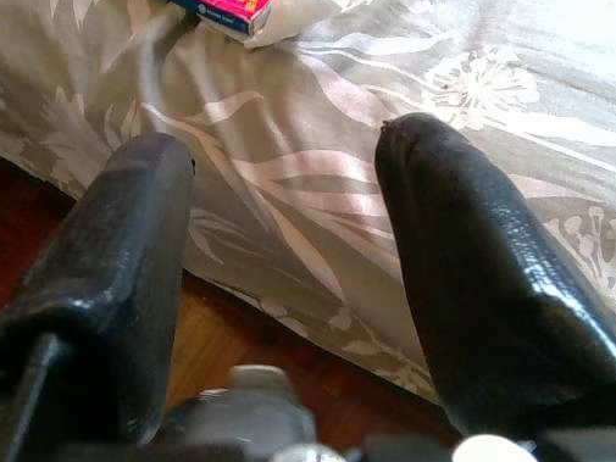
the depth at the spot at (x=249, y=81)? Roughly is fine. Write numbers in words.
Answer: two hundred eighty-six millimetres
how far away is the spot at (x=606, y=211) from the camera in this shot
Roughly is fine. Write numbers in words.
Answer: two hundred fifty millimetres
Estimate the true distance between the spot at (x=606, y=211) and the spot at (x=249, y=81). Roughly is fine. Write numbers in words.
Answer: two hundred three millimetres
What's the camera's distance to the spot at (x=587, y=140)? Roughly is fine. Write numbers in words.
Answer: two hundred sixty-four millimetres
Give the 3D distance separating the spot at (x=587, y=140) and the spot at (x=519, y=87). Roughly is fine. Write numbers in words.
Answer: forty-six millimetres
Not the pixel distance, the real one: how far is the spot at (x=382, y=11) from the spot at (x=349, y=224)? Roughly is fine. Write numbers in words.
Answer: one hundred thirty-two millimetres
